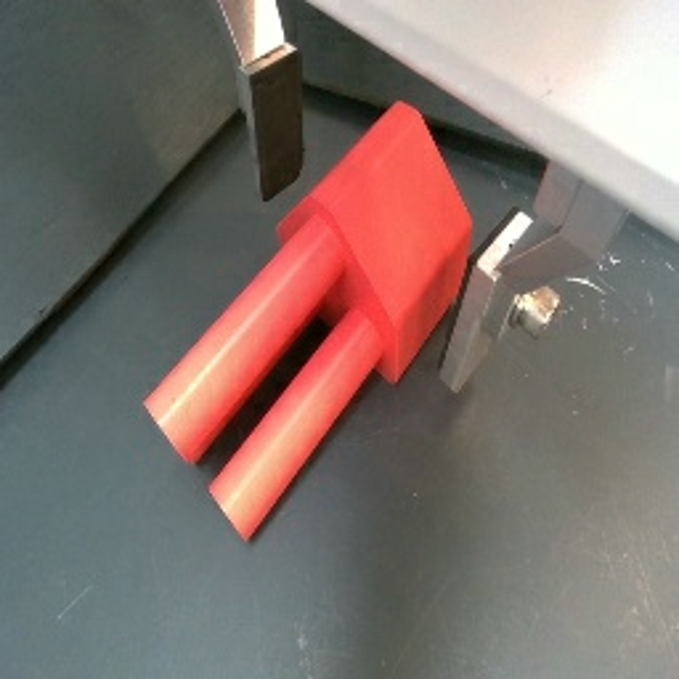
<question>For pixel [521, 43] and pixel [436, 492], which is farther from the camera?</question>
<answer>pixel [436, 492]</answer>
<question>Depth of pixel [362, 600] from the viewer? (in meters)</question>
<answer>0.112m</answer>
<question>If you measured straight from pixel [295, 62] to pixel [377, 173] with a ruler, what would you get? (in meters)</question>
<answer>0.042m</answer>
